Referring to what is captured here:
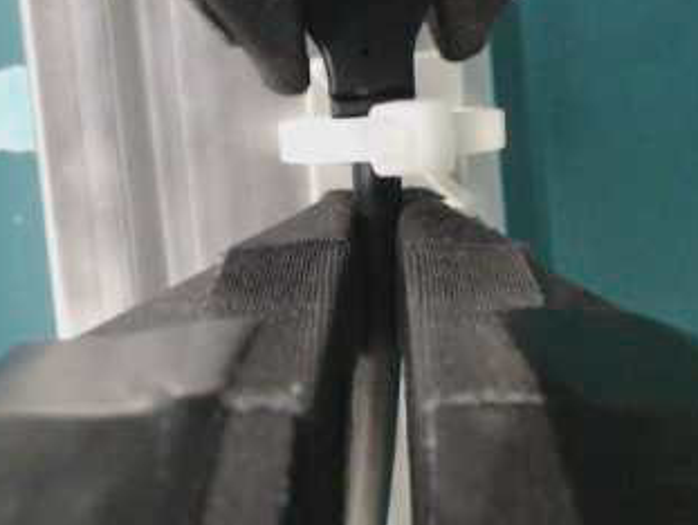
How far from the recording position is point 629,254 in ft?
0.718

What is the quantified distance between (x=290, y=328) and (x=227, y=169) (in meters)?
0.088

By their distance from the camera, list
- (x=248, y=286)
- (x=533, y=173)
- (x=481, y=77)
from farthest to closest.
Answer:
1. (x=533, y=173)
2. (x=481, y=77)
3. (x=248, y=286)

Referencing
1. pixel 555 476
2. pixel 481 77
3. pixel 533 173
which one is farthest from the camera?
pixel 533 173

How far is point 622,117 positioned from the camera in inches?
8.50

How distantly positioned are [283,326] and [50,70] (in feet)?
0.305

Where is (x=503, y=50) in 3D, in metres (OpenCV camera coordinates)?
(0.023, -0.031, 0.213)

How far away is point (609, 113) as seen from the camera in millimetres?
216

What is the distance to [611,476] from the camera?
77 mm

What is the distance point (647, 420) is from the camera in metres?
0.080

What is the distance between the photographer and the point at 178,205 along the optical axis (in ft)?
0.615

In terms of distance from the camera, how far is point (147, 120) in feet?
0.612

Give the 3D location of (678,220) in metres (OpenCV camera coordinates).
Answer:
(0.050, -0.006, 0.219)

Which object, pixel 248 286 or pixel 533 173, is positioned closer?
pixel 248 286

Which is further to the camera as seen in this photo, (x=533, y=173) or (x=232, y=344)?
(x=533, y=173)

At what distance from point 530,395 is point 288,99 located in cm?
10.9

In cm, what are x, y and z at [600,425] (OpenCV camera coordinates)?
(1.4, 0.9, 8.0)

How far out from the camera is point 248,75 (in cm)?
18.8

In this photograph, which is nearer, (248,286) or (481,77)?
(248,286)

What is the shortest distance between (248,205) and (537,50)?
5.4 centimetres

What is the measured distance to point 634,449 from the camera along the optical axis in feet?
0.256
